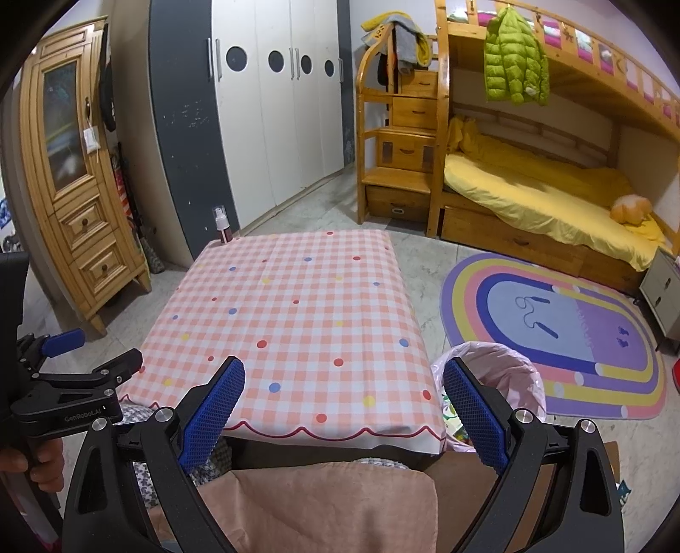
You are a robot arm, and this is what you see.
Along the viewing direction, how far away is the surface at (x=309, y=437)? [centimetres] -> About 25.6 cm
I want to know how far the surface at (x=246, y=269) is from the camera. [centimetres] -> About 51.0 cm
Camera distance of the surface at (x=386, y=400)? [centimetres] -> About 28.6 cm
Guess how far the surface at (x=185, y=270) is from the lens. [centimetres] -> About 128.9 cm
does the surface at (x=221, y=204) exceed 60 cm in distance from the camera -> Yes
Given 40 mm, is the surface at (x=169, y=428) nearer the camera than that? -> No
